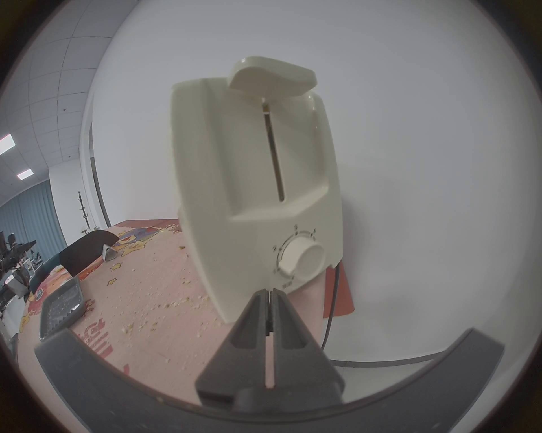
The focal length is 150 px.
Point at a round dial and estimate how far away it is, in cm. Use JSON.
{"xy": [303, 256], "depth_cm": 8.8}
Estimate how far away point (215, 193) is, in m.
0.072
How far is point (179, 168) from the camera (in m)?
0.062
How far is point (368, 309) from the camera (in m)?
0.305
